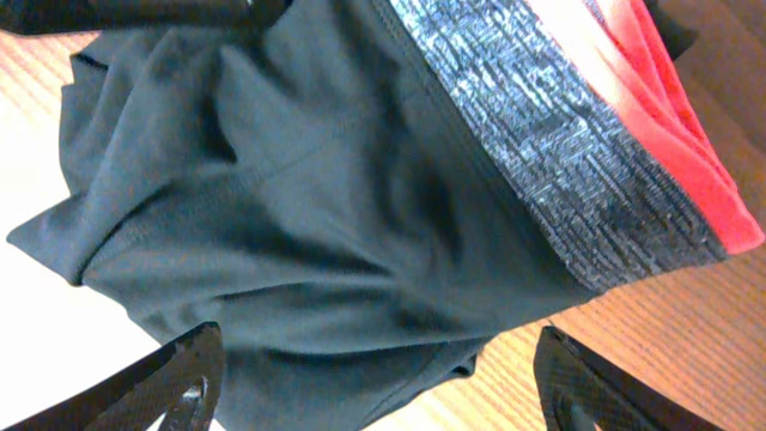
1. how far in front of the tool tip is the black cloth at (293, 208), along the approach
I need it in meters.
0.077 m
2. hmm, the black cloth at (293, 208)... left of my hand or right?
Left
